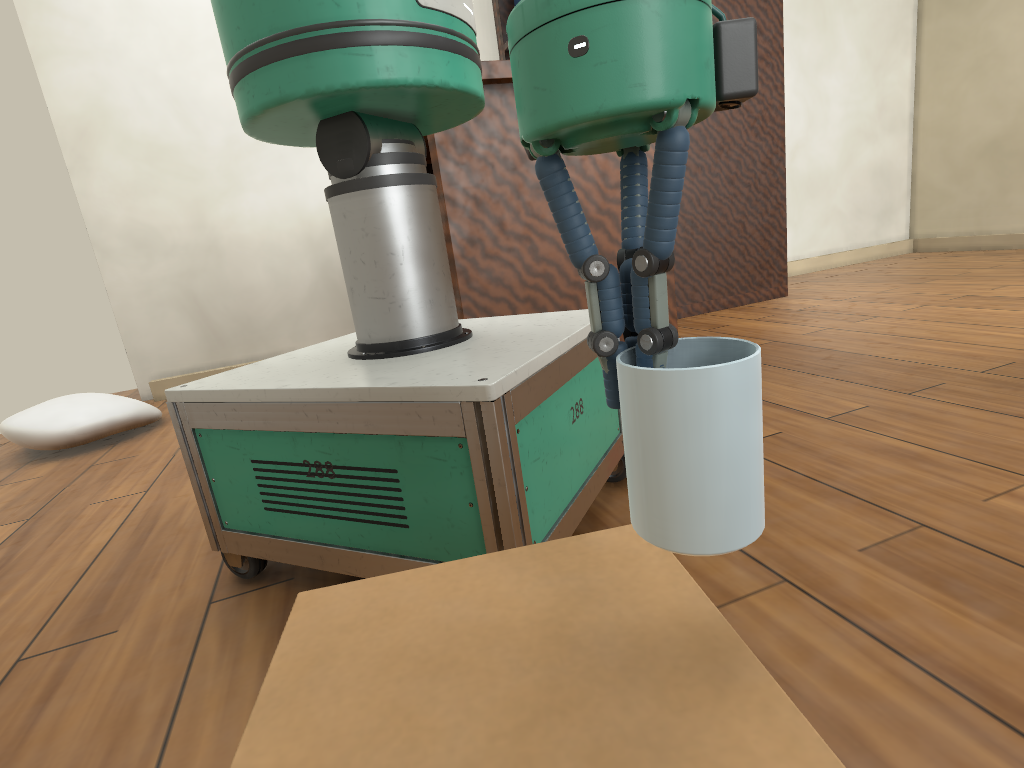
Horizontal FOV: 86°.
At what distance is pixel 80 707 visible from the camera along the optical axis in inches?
25.46

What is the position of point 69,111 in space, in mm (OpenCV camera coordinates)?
(-1769, -1090, 2199)

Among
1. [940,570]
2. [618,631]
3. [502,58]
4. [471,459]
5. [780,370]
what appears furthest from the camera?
[502,58]

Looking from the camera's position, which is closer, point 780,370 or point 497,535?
point 497,535

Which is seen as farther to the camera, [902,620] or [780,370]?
[780,370]

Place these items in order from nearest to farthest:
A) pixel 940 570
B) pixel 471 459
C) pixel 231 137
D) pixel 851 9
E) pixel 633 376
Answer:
pixel 633 376 → pixel 471 459 → pixel 940 570 → pixel 231 137 → pixel 851 9

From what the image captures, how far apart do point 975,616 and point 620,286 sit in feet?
1.945

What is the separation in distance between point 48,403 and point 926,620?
2.312 m

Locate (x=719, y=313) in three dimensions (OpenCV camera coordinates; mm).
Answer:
(967, -329, 2562)

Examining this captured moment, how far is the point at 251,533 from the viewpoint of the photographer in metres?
0.801

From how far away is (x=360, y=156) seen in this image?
0.736 m

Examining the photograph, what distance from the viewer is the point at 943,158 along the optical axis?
353.1 centimetres

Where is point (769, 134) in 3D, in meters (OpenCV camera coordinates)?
(1.191, -1.154, 2.543)

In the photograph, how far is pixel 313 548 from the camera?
2.443 feet

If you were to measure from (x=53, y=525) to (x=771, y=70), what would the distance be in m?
3.056

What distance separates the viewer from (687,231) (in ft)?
8.189

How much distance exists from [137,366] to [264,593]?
2108 millimetres

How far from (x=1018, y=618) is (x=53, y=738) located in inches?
41.22

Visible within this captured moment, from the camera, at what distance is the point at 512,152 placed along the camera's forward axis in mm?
1200

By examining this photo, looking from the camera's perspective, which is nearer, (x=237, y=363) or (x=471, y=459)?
(x=471, y=459)

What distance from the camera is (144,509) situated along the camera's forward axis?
1.219 m

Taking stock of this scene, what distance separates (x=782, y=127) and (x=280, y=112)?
8.454ft

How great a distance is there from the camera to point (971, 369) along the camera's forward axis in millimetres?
1337
